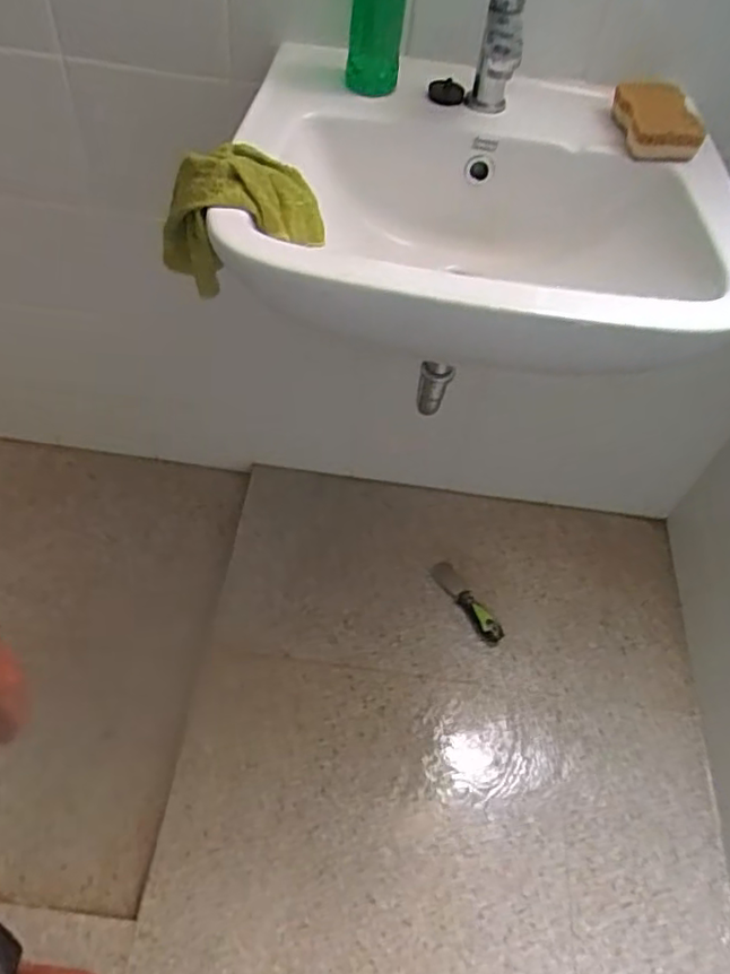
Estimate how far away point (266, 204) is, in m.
0.617
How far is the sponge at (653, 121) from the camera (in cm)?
75.0
